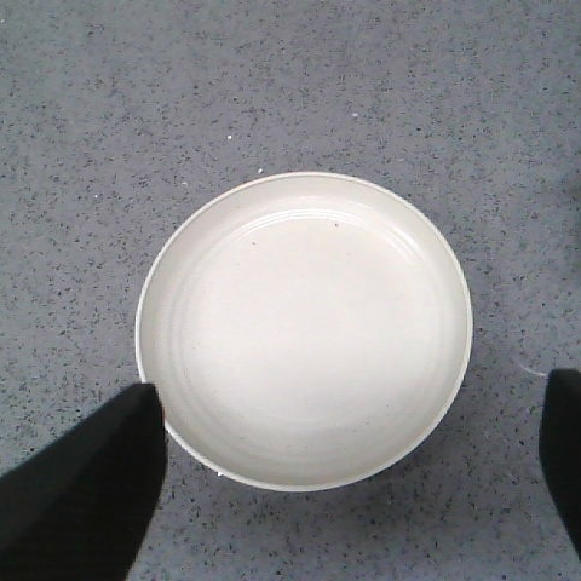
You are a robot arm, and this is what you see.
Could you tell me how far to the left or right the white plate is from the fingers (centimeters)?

Left 2.3cm

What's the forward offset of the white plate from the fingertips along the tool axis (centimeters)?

23.0cm

